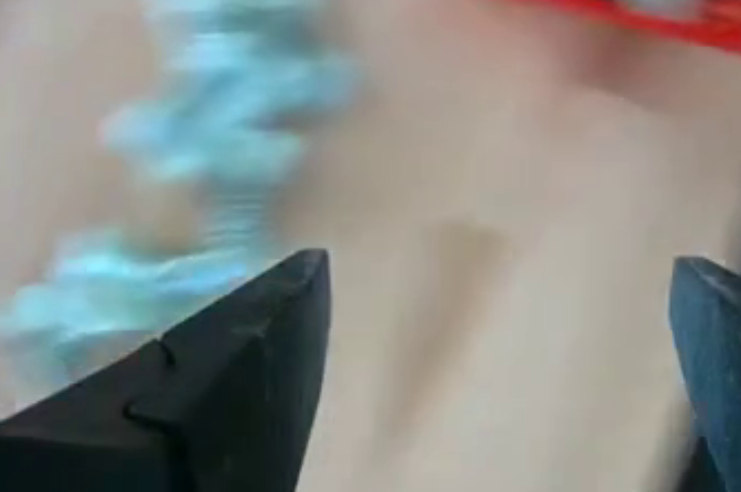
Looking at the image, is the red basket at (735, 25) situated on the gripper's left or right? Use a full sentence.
Relative to the gripper, the red basket at (735, 25) is on the right.
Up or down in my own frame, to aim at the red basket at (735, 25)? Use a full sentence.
In image space, the end effector points at the red basket at (735, 25) after moving up.
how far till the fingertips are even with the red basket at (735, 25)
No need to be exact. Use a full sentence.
The gripper's remaining advance to be level with the red basket at (735, 25) is 18 cm.
